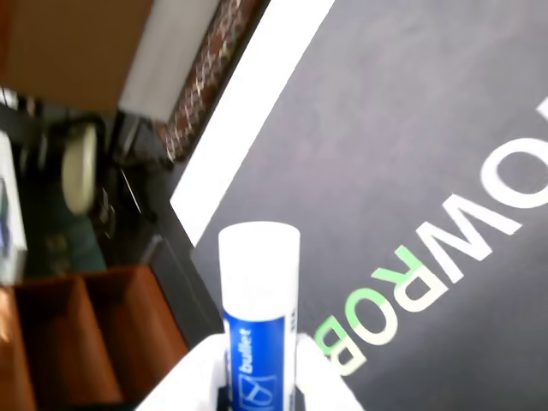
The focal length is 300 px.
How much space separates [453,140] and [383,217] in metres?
0.07

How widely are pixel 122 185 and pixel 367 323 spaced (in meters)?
2.37

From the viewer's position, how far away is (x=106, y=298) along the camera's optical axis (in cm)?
191.5

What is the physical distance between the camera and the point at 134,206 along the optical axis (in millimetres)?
2137

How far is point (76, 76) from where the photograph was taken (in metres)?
0.57

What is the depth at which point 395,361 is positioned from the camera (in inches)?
8.42

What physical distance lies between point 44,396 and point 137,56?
5.395ft

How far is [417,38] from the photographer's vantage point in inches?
8.36

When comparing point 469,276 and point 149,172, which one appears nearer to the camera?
point 469,276

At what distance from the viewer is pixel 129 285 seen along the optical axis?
195.1 centimetres

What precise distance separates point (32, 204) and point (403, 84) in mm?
2918

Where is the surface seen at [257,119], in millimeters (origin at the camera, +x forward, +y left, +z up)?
(318, 17, 97)

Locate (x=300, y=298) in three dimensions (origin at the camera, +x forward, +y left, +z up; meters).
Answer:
(0.272, -0.025, -0.081)

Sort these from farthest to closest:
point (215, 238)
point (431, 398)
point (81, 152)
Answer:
point (81, 152) > point (215, 238) > point (431, 398)

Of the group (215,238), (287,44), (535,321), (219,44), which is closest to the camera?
(535,321)

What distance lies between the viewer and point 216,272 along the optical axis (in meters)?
0.35

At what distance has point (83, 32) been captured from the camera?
523 millimetres

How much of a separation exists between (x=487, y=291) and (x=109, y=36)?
0.68 m

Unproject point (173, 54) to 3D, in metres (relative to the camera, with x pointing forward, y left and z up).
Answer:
(0.636, 0.211, 0.332)

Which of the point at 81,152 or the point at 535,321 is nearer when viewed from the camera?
the point at 535,321

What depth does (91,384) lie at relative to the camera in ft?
4.70

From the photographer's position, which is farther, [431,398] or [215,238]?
[215,238]
